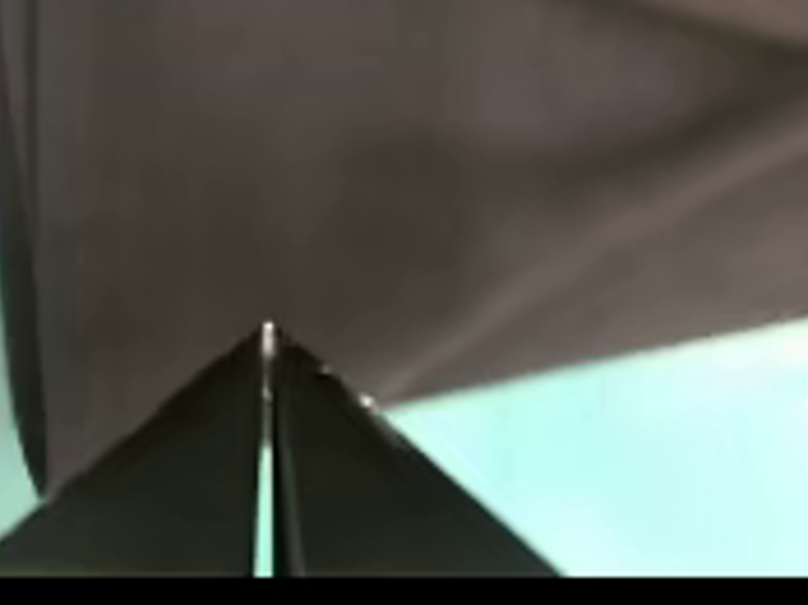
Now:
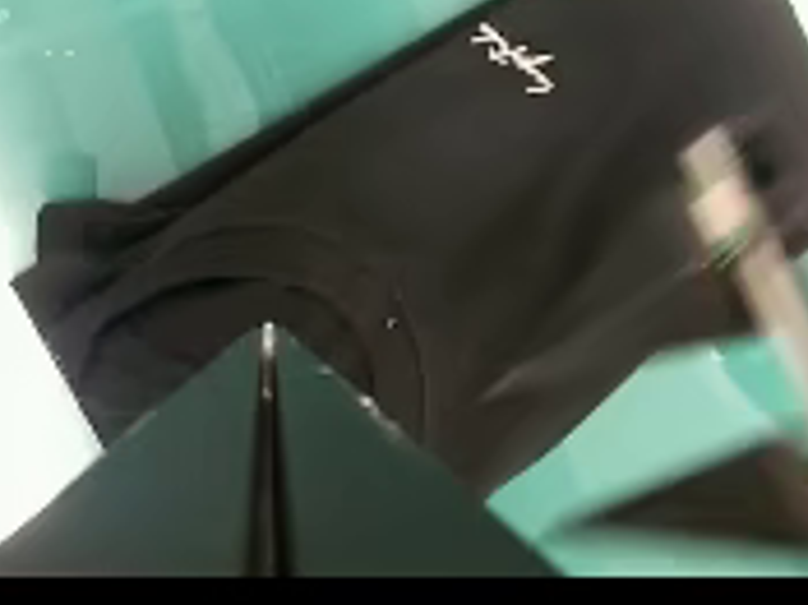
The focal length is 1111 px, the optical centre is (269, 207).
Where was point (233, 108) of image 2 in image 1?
out of view
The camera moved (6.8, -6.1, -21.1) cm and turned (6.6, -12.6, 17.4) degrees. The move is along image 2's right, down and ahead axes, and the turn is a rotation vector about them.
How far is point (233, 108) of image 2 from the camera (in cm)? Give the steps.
Same point in image 1: out of view, so can't triangulate
Depth ≈ 42.2 cm
